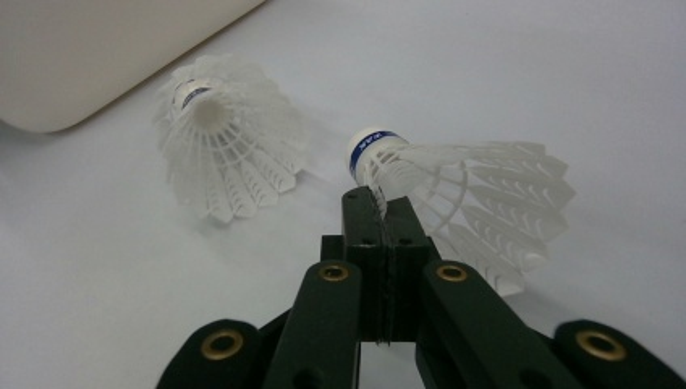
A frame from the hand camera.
Can you tell how far the shuttlecock seen at <452, 190> is from the camera, in inches? Tell me briefly. Close to 5.0 inches.
From the camera's point of view, is the spot at pixel <646, 307> more than 3 inches away? Answer yes or no. Yes
In this image, is the spot at pixel <487, 17> over 5.6 inches away from the camera? Answer yes or no. Yes
Camera distance of the spot at pixel <448, 303>, in inches? Tell me briefly. Estimated at 2.5 inches.
Tell me if the spot at pixel <602, 292> is farther away than the spot at pixel <618, 120>. Answer yes or no. No
